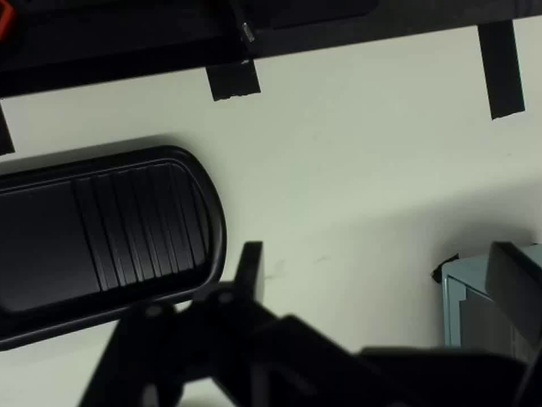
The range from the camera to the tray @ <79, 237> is 0.41 metres.
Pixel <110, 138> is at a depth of 0.41 metres.
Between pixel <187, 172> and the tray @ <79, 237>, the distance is 0.12 metres.
